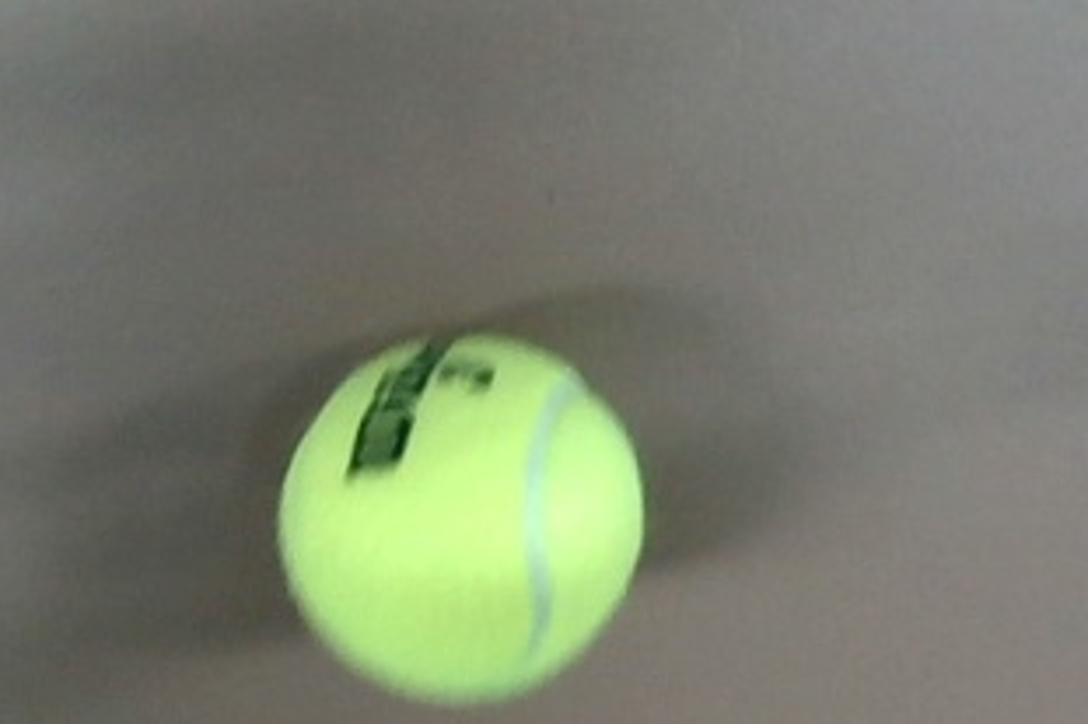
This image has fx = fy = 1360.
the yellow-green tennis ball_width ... 6.7 cm
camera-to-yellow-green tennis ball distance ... 24.2 cm
